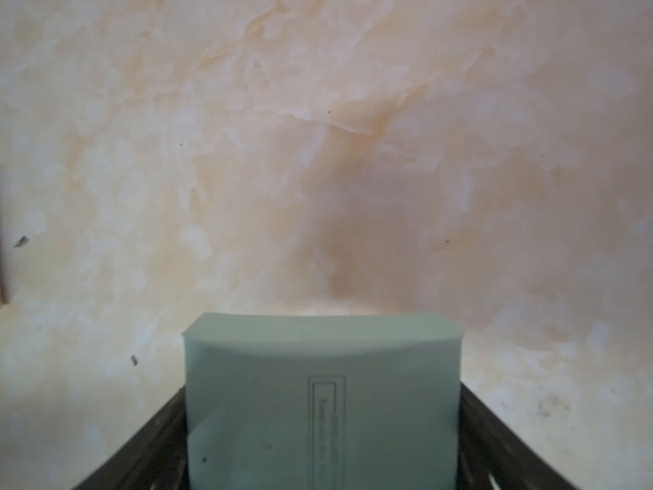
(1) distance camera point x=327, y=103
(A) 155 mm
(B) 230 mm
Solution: (A) 155 mm
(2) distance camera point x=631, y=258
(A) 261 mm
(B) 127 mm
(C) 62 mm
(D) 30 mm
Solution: (B) 127 mm
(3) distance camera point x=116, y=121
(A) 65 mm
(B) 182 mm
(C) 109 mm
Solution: (B) 182 mm
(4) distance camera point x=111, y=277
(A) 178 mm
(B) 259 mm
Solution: (A) 178 mm
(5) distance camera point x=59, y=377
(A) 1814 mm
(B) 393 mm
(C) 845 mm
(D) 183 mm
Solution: (D) 183 mm
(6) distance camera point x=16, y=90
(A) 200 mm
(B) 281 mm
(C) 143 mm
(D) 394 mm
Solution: (A) 200 mm
